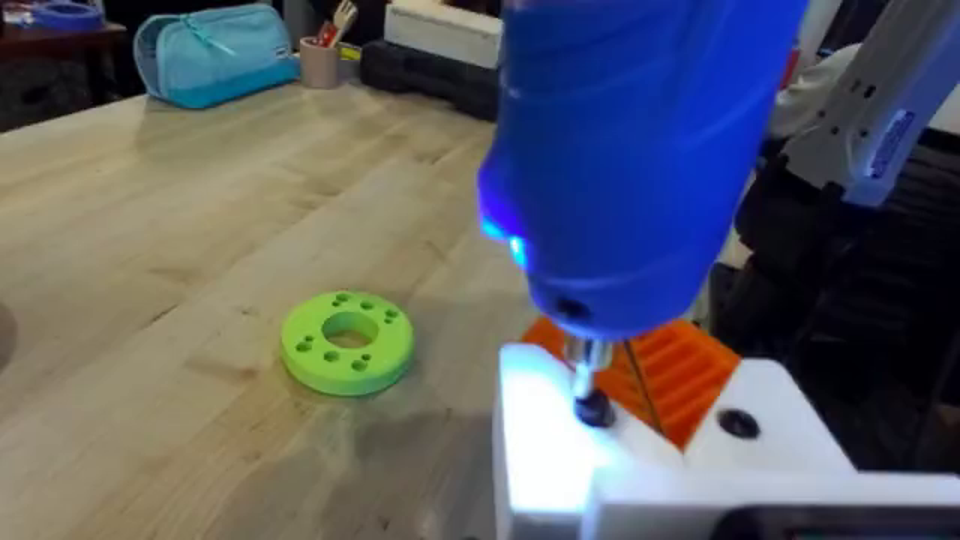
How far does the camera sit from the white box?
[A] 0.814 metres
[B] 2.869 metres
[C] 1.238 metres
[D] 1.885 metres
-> [A]
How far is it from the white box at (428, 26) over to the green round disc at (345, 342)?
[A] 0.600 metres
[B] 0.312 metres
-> [A]
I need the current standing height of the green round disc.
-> 0.021 metres.
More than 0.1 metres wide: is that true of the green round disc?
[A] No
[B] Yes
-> [A]
